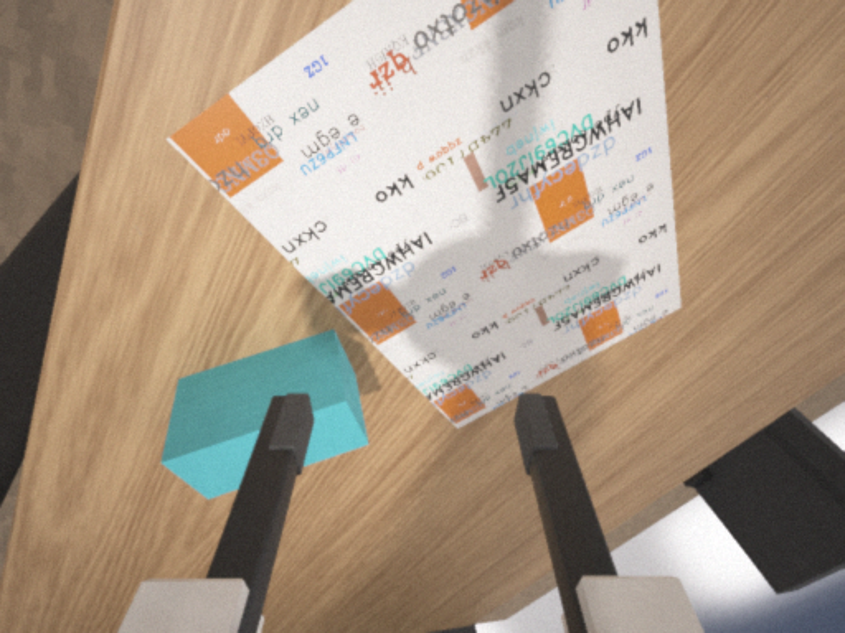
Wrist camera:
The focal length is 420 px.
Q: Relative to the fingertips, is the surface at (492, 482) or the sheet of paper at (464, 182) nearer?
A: sheet of paper
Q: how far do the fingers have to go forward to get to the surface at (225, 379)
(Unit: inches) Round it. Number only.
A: 3
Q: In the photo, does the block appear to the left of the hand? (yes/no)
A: Yes
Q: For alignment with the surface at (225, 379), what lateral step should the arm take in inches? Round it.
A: 4 to the left
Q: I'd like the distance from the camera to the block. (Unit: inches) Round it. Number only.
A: 9
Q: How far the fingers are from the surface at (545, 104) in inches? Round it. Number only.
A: 6
